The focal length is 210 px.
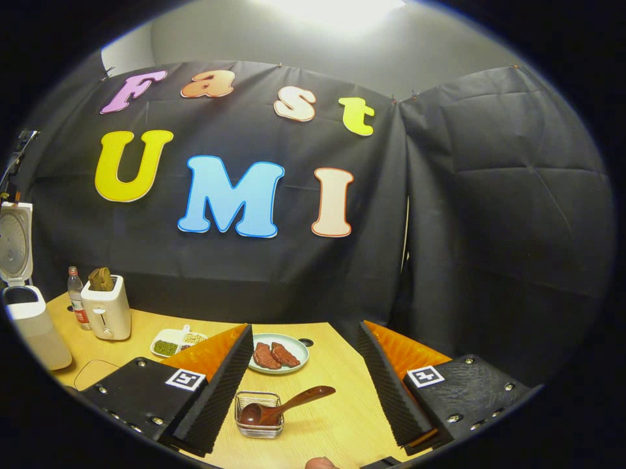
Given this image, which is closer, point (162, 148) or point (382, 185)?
point (162, 148)

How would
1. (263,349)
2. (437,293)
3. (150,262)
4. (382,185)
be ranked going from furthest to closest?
(382,185)
(437,293)
(150,262)
(263,349)

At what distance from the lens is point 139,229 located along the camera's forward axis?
0.528 metres

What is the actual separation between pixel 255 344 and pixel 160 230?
515 mm

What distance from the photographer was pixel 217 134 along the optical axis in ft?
2.042

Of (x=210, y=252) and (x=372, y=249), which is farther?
(x=372, y=249)

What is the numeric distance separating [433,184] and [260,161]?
71.7 centimetres

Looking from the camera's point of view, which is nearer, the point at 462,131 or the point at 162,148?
the point at 162,148

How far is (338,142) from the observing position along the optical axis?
787 mm

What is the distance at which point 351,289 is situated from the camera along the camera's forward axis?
2.610 feet

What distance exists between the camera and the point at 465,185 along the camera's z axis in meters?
0.630

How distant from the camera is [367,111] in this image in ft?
2.769

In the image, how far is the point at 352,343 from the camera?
77.6 centimetres

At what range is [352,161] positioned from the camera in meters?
0.806

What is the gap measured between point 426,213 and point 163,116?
113.6cm

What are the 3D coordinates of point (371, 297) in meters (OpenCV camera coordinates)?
(0.247, 0.298, 0.820)

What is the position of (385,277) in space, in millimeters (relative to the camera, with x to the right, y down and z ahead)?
(307, 204, 835)

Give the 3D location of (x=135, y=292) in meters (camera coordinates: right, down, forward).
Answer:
(-0.639, 0.238, 0.520)

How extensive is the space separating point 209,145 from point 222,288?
22.52 inches

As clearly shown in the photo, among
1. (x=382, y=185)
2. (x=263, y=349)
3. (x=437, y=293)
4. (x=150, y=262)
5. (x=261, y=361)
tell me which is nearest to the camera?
(x=261, y=361)

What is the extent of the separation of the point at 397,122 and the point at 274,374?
50.71 inches

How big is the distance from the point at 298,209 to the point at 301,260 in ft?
0.670

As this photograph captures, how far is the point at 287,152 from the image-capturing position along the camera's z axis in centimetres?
72.0
